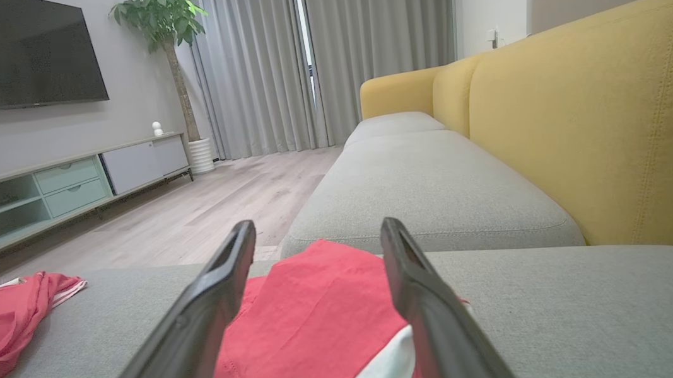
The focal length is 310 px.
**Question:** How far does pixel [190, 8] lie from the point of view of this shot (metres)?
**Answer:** I'd estimate 2.889 metres.

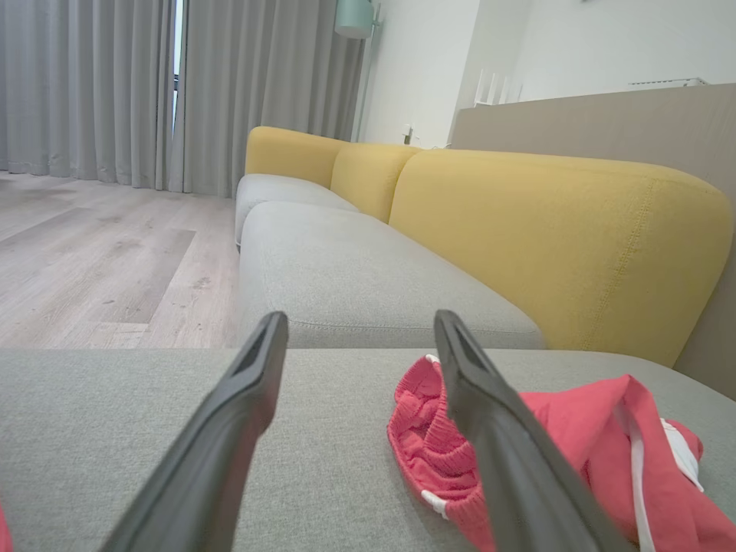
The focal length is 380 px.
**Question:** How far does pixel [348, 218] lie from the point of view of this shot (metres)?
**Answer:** I'd estimate 1.328 metres.

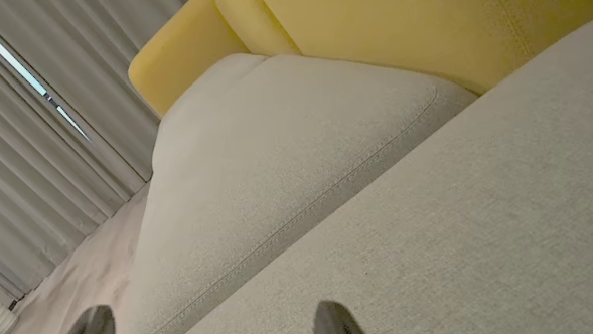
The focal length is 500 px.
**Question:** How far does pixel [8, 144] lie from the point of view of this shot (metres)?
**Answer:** I'd estimate 3.377 metres.

